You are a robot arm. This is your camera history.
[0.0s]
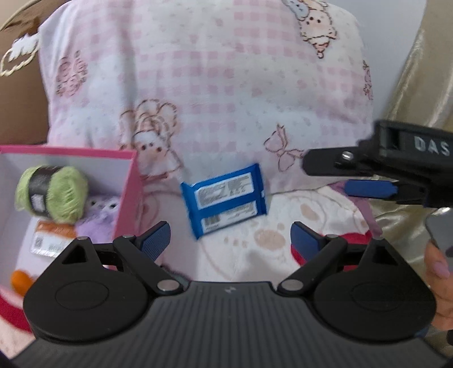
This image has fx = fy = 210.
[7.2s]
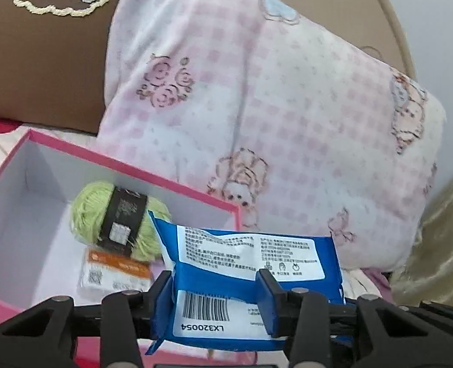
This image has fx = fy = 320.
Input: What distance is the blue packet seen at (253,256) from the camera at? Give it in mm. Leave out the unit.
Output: 170
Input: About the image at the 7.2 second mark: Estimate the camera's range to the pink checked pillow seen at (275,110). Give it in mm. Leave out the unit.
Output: 449
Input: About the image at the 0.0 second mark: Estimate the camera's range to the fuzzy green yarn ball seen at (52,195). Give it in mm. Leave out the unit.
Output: 193
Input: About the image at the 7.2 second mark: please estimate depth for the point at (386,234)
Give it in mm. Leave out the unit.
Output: 556
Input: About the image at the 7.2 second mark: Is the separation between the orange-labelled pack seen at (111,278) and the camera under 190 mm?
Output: Nope
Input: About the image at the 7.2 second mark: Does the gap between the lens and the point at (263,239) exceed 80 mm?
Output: Yep
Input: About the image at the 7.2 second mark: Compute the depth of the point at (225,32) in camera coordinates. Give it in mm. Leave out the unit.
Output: 387
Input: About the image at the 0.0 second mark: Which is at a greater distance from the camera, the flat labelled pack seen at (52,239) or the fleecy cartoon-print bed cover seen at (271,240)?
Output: fleecy cartoon-print bed cover
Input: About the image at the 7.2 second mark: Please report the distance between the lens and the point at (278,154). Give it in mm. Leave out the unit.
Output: 471
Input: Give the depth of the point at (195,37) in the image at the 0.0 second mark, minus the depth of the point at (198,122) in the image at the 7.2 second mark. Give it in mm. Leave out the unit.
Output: -155
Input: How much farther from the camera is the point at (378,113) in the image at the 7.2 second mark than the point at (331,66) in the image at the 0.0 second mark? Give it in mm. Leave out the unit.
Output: 181
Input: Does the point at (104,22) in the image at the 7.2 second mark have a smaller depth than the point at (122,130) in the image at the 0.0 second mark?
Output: Nope
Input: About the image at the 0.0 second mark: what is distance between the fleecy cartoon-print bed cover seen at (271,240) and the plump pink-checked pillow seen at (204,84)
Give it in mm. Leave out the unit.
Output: 256
